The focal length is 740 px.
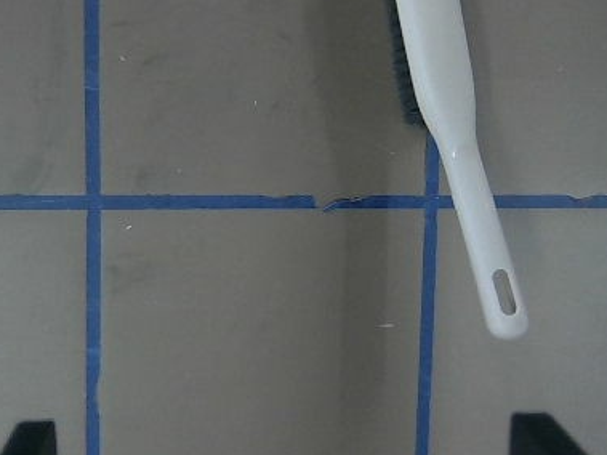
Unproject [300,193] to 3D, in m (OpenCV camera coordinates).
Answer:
(-0.002, -0.024, 0.524)

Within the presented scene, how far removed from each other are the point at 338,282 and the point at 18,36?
279 millimetres

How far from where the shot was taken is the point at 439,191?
0.544m

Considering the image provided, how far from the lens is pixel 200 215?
51.2cm

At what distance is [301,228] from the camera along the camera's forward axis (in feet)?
1.735

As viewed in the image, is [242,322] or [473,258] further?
[242,322]

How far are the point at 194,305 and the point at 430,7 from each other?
0.255 meters

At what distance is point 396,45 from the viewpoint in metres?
0.519

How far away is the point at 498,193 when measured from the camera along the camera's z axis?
1.817 ft

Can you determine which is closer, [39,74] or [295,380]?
[39,74]

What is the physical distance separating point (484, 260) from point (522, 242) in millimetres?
104

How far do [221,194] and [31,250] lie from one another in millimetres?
135

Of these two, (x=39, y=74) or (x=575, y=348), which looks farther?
(x=575, y=348)

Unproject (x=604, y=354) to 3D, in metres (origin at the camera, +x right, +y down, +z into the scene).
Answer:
(0.225, 0.095, 0.593)

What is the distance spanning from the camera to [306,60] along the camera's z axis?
0.508 metres

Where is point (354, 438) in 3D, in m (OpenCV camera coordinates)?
(0.036, 0.153, 0.563)

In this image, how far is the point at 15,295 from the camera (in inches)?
19.48

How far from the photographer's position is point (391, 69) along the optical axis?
0.522 meters

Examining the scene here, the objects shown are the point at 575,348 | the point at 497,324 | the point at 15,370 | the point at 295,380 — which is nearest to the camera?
the point at 497,324

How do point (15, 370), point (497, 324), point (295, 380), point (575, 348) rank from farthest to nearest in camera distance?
point (575, 348), point (295, 380), point (15, 370), point (497, 324)

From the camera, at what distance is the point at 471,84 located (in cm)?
48.7

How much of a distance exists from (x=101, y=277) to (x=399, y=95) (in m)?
0.244
